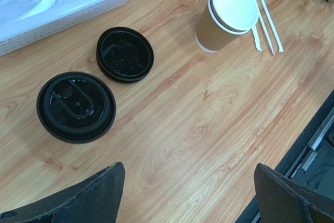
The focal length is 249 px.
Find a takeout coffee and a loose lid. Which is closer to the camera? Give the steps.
Takeout coffee: pixel (75, 106), depth ≈ 29.2 cm
Loose lid: pixel (125, 54), depth ≈ 40.8 cm
Compare the depths: 29.2 < 40.8
Closer: takeout coffee
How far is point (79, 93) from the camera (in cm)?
29.3
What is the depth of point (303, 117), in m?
0.56
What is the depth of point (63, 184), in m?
0.36
